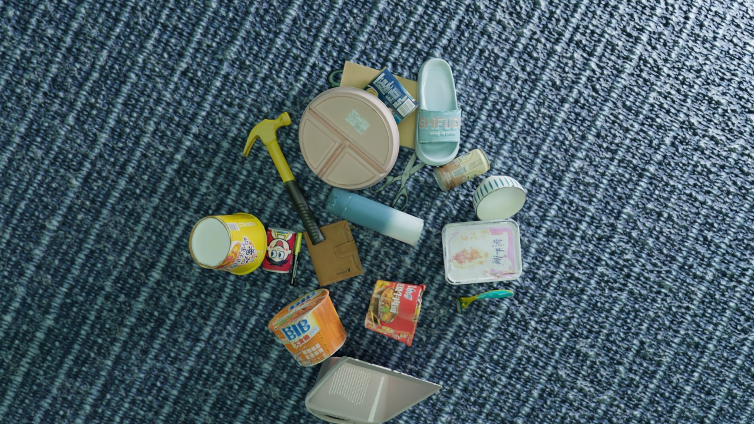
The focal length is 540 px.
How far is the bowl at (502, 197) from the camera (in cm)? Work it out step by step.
Endpoints: (473, 198), (526, 198)
Real span ≈ 11.9 cm
Span in the image = 526 − 473 = 53 px
Distance = focal length × real span / span in the image = 540 × 11.9 / 53 = 121.2 cm
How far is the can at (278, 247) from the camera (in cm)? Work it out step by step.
Endpoints: (282, 228), (276, 272)
Real span ≈ 9.8 cm
Span in the image = √((282 − 276)² + (272 − 228)²) = 44 px
Distance = focal length × real span / span in the image = 540 × 9.8 / 44 = 120.3 cm
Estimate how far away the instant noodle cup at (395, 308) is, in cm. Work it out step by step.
Endpoints: (423, 284), (407, 346)
Real span ≈ 13.9 cm
Span in the image = √((423 − 407)² + (346 − 284)²) = 64 px
Distance = focal length × real span / span in the image = 540 × 13.9 / 64 = 117.3 cm
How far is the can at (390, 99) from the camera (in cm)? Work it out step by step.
Endpoints: (375, 77), (410, 114)
Real span ≈ 11.0 cm
Span in the image = √((410 − 375)² + (114 − 77)²) = 51 px
Distance = focal length × real span / span in the image = 540 × 11.0 / 51 = 116.5 cm
